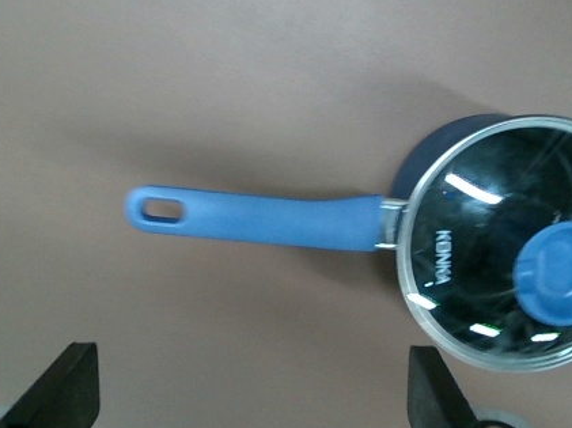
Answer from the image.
How far is the lid @ <488, 284> from the end effector fingertips?
Options: 221mm | 106mm

221mm

